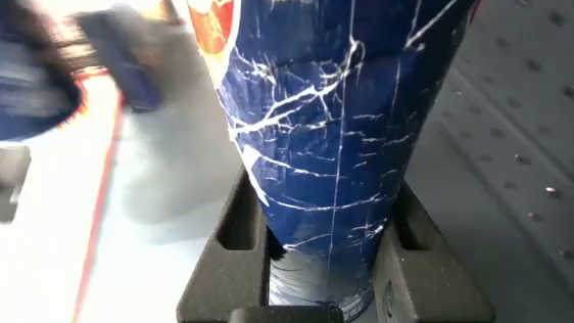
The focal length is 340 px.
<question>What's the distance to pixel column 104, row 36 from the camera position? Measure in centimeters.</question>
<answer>28.6 centimeters</answer>
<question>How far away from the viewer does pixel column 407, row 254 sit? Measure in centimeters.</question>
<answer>8.4 centimeters</answer>
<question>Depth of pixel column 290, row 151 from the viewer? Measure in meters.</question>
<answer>0.065 meters</answer>
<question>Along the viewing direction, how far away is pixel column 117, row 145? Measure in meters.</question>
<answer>0.323 meters</answer>
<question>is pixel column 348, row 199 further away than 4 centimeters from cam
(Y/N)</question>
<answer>Y</answer>
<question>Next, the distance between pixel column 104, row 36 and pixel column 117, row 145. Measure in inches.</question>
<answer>3.9 inches</answer>
